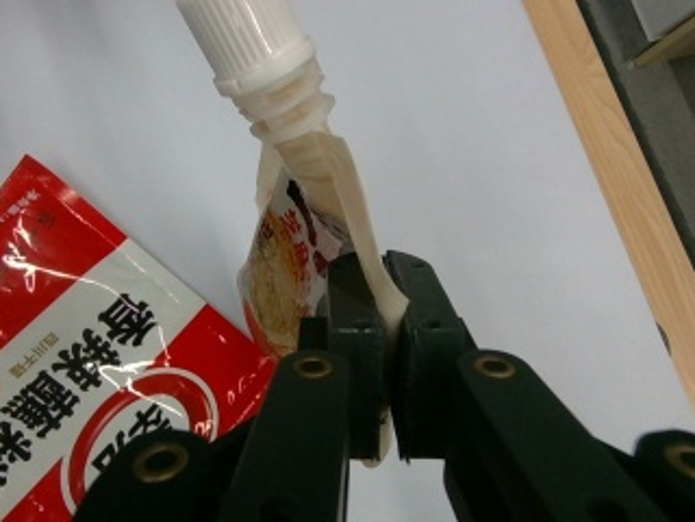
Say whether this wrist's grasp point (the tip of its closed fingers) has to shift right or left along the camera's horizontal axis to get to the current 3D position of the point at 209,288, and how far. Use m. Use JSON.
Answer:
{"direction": "left", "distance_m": 0.087}

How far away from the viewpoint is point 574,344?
34.7 centimetres

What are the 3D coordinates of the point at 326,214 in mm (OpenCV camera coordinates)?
(-5, -11, 107)

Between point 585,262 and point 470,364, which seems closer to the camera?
point 470,364

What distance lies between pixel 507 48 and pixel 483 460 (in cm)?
40.1

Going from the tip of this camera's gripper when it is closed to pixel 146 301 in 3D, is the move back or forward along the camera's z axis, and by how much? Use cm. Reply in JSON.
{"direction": "forward", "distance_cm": 14.6}

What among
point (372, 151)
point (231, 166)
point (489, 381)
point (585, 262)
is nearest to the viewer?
point (489, 381)

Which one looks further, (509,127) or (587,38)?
(587,38)

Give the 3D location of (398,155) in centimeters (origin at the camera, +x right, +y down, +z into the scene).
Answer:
(3.6, -7.5, 33.7)

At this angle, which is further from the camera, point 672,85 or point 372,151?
point 672,85

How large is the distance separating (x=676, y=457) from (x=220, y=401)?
236 mm

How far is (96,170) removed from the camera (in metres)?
0.272

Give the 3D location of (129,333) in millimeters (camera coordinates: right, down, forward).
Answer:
(-119, 39, 252)

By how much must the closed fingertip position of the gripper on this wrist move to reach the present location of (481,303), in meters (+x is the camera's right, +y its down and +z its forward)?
(0.087, 0.023, 0.218)

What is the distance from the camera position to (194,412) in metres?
0.253

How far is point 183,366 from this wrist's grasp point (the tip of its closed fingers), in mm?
183

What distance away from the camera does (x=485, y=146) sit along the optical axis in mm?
362

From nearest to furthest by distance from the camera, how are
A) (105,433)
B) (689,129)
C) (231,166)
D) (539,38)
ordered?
(105,433), (231,166), (539,38), (689,129)

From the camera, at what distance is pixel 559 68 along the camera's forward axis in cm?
42.8

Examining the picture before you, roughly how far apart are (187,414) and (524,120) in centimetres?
32.5

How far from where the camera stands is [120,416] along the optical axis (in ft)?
0.792

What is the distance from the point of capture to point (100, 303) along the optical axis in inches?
9.74

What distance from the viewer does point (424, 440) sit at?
82 millimetres

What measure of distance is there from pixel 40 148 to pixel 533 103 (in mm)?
355

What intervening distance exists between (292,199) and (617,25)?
1588mm

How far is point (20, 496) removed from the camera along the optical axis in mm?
220
